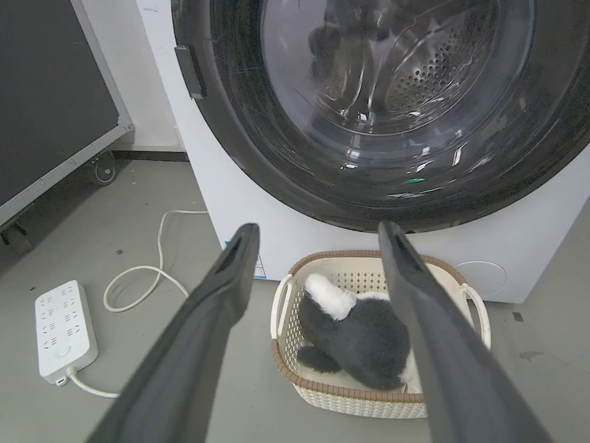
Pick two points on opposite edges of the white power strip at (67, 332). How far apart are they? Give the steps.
True size ≈ 11.4 cm
Endpoints: (37, 340), (92, 327)
Size in the image = √((92 - 37)² + (340 - 327)²) = 57 px
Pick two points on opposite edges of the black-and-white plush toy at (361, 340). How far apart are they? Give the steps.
True size ≈ 13.5 cm
Endpoints: (351, 376), (375, 292)
Size in the image = √((375 - 351)² + (376 - 292)²) = 87 px
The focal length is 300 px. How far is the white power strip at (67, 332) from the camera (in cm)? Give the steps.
Distance from the camera = focal length · true size / size in the image = 300 · 11.4 / 57 = 60.0 cm
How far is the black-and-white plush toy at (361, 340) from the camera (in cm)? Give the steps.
Distance from the camera = focal length · true size / size in the image = 300 · 13.5 / 87 = 46.6 cm
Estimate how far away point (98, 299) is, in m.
0.69
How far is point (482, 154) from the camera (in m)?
0.37
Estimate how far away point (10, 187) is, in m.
0.72
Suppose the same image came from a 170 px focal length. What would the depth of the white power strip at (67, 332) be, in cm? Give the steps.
Distance from the camera = focal length · true size / size in the image = 170 · 11.4 / 57 = 34.0 cm
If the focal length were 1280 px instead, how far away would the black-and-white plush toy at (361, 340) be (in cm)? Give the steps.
Distance from the camera = focal length · true size / size in the image = 1280 · 13.5 / 87 = 198.6 cm
